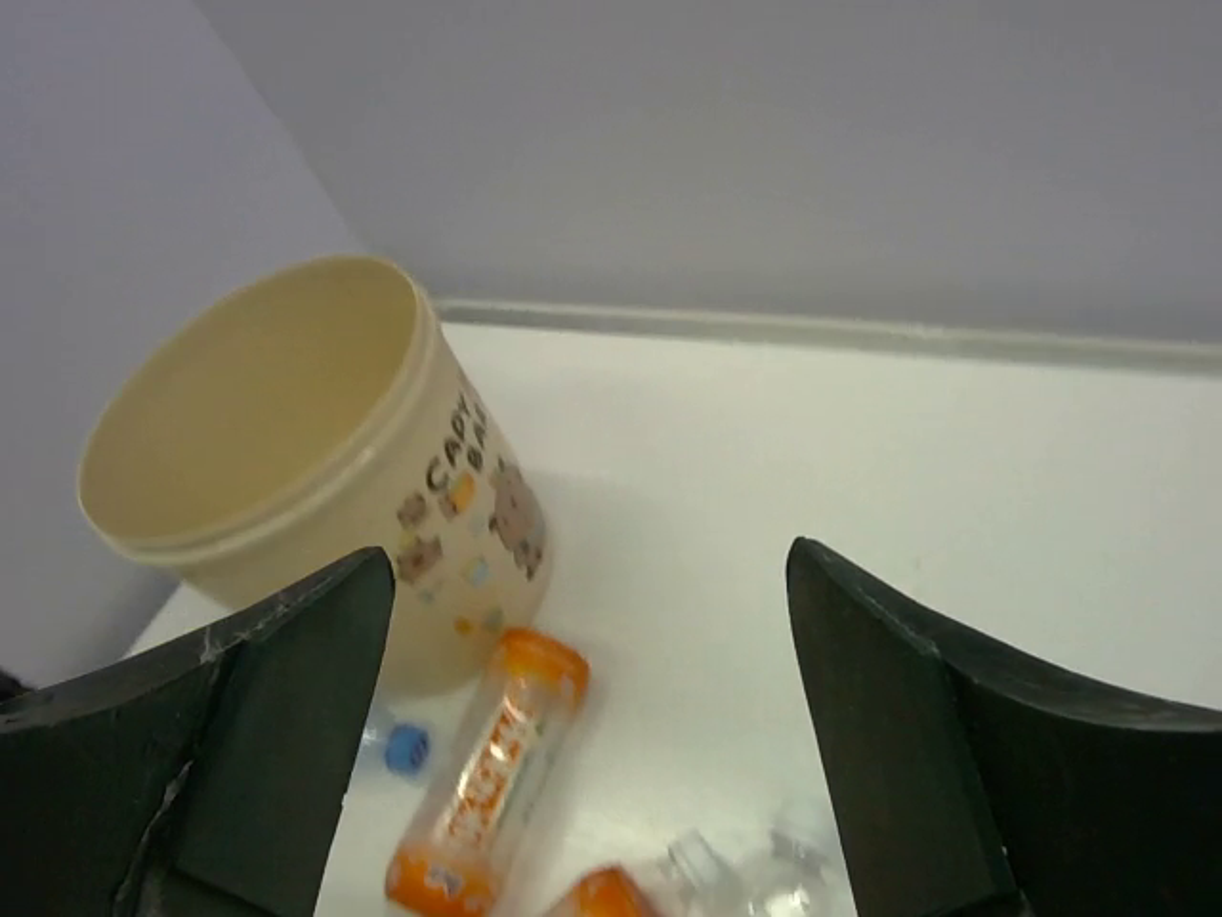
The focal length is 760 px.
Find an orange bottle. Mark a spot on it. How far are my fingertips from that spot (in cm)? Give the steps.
Where the fingertips would meet: pixel (588, 561), depth ≈ 14.9 cm
Orange bottle: pixel (451, 860), depth ≈ 41.7 cm
Forward = object depth - fingertip depth = 41.7 - 14.9 = 26.8 cm
Right of the fingertips ≈ -8.6 cm
Down from the fingertips ≈ 20.1 cm
Total distance = √(forward² + right² + down²) = √(26.8² + (-8.6)² + 20.1²) = 34.6 cm
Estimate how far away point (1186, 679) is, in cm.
41.2
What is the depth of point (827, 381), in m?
0.631
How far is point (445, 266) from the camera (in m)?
0.887
